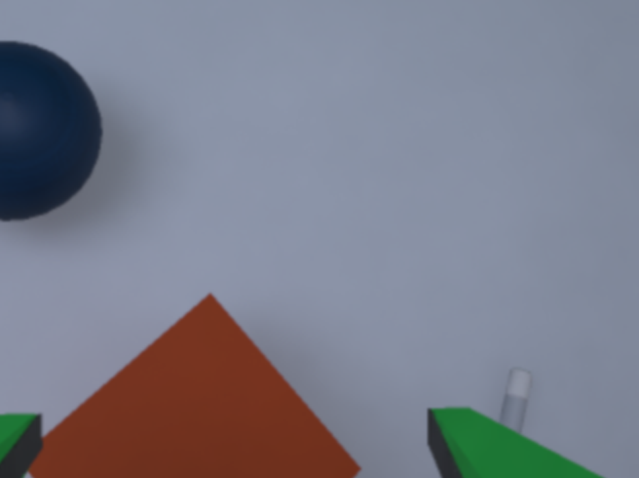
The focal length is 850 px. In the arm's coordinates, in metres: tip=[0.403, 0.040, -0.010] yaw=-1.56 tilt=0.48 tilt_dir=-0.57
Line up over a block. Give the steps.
Block: pixel (194, 452)
Spot straight below the gripper: (185, 434)
Error right in the image ~ 0.002 m
Error up in the image ~ -0.005 m
Image right, in the arm's axes = (cos(yaw), sin(yaw)) = (cos(-1.56), sin(-1.56)) = (0.011, -1.000)
Image up, in the arm's axes = (-sin(yaw), cos(yaw)) = (1.000, 0.011)
Move = error right * image right + error up * image up = 0.002 * (0.011, -1.000) + (-0.005) * (1.000, 0.011) = (-0.005, -0.002) m
New position = tip + move = (0.403, 0.040) + (-0.005, -0.002) = (0.398, 0.038) m
Length of the move = sqrt((-0.005)**2 + (-0.002)**2) = 0.005 m
Lined up already (within 0.02 m)? 0.005 < 0.02, so yes
